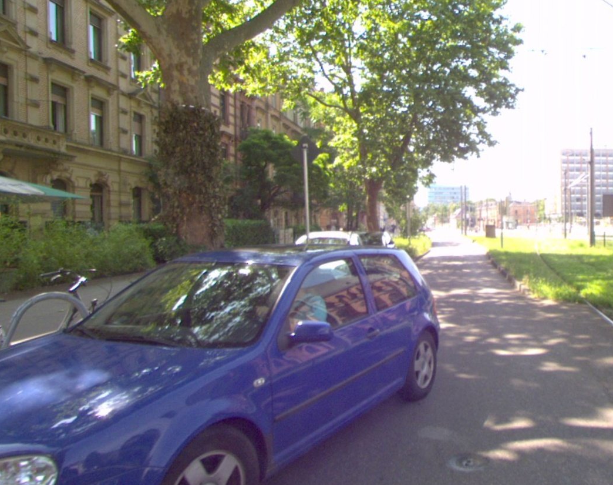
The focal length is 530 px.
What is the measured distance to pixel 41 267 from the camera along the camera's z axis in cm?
1453

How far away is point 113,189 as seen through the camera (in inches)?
1095

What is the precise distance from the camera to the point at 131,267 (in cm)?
1799

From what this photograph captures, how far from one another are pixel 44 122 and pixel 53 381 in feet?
74.2

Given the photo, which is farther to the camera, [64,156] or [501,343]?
[64,156]

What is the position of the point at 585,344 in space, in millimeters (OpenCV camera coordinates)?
(3786, 1414, 6612)

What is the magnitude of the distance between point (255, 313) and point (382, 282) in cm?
104

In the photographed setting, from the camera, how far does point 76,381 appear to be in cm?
325

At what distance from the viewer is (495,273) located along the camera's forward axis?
17388 mm

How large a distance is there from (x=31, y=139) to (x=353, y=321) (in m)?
20.2

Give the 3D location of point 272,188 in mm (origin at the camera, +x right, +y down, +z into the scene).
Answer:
(-1465, -3008, 31343)

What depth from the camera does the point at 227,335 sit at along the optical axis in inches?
178

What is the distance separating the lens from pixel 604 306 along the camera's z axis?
885 cm

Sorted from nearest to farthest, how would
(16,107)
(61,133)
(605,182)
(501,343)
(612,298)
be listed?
(501,343)
(612,298)
(16,107)
(61,133)
(605,182)

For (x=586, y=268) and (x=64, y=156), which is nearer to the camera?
(x=586, y=268)

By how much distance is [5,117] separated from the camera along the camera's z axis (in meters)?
22.2

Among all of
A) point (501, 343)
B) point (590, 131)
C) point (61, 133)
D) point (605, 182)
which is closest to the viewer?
point (501, 343)

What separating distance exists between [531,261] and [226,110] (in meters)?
27.2

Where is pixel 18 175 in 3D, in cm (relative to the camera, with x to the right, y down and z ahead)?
(-976, -243, 2244)

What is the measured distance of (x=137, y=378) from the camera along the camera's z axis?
3105 mm

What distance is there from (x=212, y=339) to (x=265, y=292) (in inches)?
49.8

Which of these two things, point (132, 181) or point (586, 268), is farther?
point (132, 181)

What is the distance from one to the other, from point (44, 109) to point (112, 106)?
14.4ft
